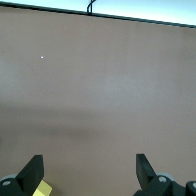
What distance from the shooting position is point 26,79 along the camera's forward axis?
62.8 cm

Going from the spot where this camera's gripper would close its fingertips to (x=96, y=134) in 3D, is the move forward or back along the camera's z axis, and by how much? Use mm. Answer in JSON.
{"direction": "forward", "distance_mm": 461}

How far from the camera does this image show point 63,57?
62.6 centimetres

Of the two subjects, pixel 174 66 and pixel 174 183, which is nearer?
pixel 174 183

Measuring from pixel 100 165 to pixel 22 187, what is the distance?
556 mm

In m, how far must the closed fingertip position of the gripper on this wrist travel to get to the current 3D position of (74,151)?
0.494

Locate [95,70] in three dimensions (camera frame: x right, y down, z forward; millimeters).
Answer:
(-10, -107, 624)

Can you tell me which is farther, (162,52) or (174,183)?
(162,52)

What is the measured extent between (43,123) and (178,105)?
0.544 metres

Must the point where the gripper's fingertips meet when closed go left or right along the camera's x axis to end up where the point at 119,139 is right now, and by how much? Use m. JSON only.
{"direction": "right", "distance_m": 0.091}

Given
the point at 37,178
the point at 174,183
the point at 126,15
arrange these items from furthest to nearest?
the point at 126,15 → the point at 37,178 → the point at 174,183

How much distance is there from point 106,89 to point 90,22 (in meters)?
0.272

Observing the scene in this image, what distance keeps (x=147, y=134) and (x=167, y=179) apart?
21.57 inches

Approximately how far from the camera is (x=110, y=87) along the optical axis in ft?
2.043

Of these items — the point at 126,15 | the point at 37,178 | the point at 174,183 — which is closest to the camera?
the point at 174,183

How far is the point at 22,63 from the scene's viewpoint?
2.062 ft

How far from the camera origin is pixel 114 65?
0.622 m

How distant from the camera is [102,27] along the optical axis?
0.623 meters

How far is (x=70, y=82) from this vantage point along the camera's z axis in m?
0.625

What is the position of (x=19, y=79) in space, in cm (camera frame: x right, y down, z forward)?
(-31.0, -7.5, 62.9)

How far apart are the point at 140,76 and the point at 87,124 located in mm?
285

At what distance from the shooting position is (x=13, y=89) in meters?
0.629

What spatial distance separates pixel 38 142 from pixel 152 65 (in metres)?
0.544

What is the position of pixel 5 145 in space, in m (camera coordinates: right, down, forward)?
(-0.370, 0.188, 0.630)

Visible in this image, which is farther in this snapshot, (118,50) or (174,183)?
(118,50)

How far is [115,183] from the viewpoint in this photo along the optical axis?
62.3 centimetres

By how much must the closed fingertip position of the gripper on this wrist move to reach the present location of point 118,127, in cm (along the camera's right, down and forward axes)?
(8.8, 5.5, 45.9)
